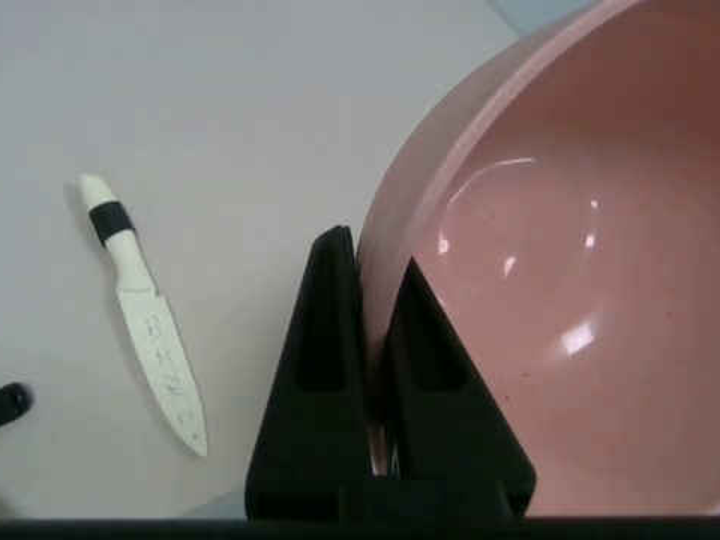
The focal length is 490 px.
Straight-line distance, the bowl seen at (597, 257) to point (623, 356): 1.2 in.
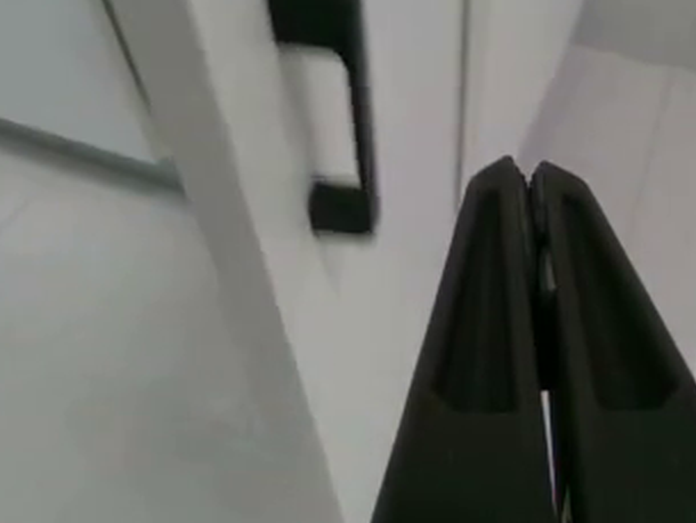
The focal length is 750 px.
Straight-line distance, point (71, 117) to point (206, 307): 11.8 in.
